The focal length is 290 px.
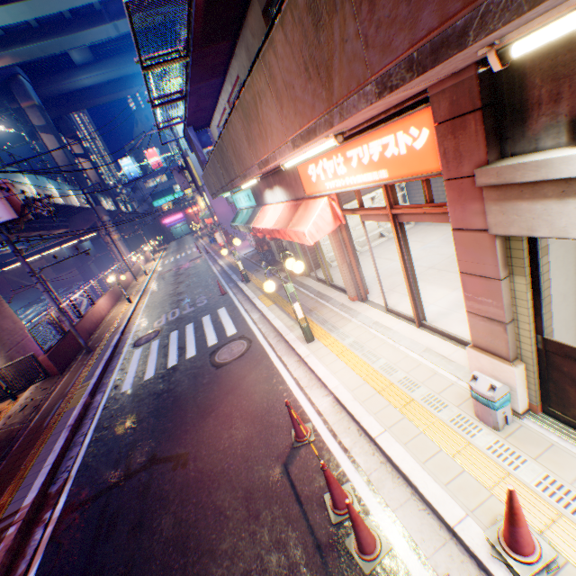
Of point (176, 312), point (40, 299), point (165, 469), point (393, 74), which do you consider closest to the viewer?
point (393, 74)

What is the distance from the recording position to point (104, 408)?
864cm

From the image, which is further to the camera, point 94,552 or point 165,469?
point 165,469

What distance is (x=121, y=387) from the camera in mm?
9461

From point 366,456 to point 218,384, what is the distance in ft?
14.4

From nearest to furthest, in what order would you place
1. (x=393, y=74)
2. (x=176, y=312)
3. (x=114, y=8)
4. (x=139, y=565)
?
(x=393, y=74) → (x=139, y=565) → (x=176, y=312) → (x=114, y=8)

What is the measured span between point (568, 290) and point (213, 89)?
10.8 metres

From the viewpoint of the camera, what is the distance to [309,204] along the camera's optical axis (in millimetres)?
6855

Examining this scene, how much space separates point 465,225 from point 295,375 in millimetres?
4748

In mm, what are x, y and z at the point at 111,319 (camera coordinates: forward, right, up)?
(18094, -11111, -1951)

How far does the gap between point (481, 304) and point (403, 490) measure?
8.54 ft

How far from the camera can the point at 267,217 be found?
9.54 m

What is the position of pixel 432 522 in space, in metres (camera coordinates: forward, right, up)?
(3.35, 1.68, -2.72)

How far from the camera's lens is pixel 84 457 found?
6863 millimetres

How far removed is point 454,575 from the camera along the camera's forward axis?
291cm

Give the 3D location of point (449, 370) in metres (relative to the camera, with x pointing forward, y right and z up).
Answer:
(4.94, 2.77, -1.41)

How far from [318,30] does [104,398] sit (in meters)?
10.8

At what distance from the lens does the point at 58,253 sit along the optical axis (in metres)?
45.7

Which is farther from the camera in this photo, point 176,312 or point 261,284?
point 176,312

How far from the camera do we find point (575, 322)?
162 inches

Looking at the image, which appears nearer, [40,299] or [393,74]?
[393,74]

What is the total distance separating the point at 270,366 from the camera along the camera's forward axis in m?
7.40

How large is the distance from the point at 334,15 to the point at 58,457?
9.86m
